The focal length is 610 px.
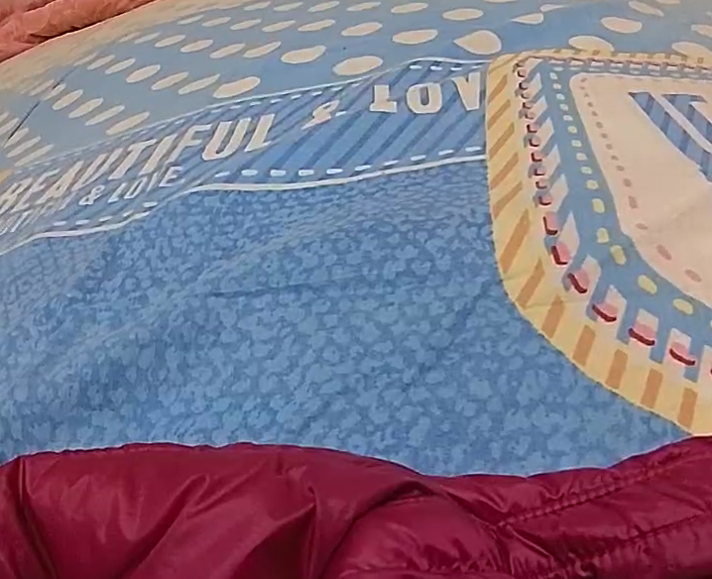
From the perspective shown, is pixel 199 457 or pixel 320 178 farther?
pixel 320 178

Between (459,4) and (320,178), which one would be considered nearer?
(320,178)

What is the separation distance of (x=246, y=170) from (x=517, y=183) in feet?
0.366

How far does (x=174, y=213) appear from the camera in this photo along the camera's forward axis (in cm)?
23.4

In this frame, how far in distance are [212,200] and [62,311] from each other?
0.242 ft

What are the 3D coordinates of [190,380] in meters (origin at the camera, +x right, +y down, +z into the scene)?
(-0.044, 0.024, 0.158)

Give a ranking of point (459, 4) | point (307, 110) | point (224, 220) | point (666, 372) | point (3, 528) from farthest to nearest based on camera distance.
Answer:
point (459, 4)
point (307, 110)
point (224, 220)
point (666, 372)
point (3, 528)

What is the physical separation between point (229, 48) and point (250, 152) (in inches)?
9.46

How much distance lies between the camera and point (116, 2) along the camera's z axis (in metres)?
0.886

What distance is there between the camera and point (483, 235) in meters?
0.188

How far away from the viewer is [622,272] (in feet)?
0.548

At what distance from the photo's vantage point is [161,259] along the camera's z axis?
208 mm

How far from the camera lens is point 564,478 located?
4.27 inches

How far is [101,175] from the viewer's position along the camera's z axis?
29.3 centimetres

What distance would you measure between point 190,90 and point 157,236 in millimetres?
198

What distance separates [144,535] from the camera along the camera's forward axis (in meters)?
0.089

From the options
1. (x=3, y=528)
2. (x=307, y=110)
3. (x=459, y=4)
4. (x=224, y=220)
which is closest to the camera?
(x=3, y=528)

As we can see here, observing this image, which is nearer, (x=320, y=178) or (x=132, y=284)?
(x=132, y=284)

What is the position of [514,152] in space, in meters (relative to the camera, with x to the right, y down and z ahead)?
(0.061, -0.056, 0.231)

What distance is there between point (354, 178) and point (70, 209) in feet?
0.450

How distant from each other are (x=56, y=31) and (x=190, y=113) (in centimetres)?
76.8

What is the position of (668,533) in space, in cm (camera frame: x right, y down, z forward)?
(5.7, 4.0, 9.2)

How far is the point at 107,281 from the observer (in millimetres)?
205
